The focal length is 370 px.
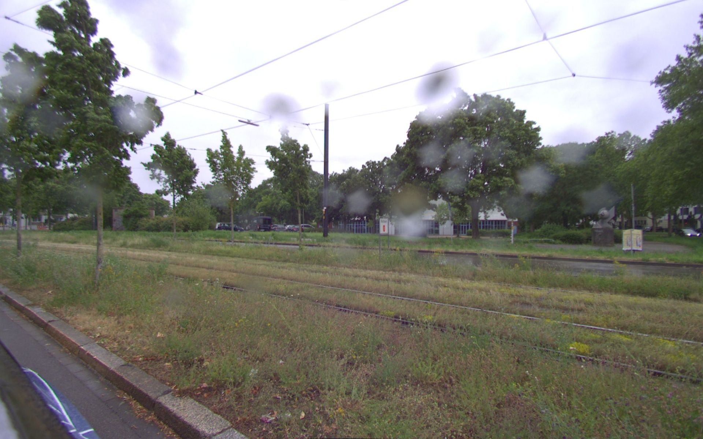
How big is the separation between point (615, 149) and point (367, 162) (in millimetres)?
47399

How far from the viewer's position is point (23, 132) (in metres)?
12.2

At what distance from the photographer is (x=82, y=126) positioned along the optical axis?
23.4 feet

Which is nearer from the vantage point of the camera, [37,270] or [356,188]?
[37,270]

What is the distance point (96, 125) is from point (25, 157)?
283 inches

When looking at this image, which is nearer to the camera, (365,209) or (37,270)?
(37,270)

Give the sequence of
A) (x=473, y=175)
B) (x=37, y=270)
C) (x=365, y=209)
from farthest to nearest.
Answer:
(x=365, y=209)
(x=473, y=175)
(x=37, y=270)

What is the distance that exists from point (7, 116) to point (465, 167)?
1096 inches

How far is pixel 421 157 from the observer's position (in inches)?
1170

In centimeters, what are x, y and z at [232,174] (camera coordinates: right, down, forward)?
(-637, -240, 2051)

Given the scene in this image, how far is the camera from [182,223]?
43889 mm

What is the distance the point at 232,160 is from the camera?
809 inches

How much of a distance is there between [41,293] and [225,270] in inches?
197

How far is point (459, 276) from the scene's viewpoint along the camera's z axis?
10.2 meters

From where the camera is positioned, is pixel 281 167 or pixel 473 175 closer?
pixel 281 167

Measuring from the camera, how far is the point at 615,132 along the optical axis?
64283 mm

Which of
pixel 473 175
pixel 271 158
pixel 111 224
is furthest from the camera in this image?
pixel 111 224

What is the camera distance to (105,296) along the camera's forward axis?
258 inches

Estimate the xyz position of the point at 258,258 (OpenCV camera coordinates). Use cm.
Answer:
(-380, 168, 1578)

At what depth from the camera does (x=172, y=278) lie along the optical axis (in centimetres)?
927

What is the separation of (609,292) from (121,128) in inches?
417

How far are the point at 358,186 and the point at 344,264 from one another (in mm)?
31105

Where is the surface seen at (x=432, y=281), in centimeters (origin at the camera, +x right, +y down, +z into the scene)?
(215, 153, 912)
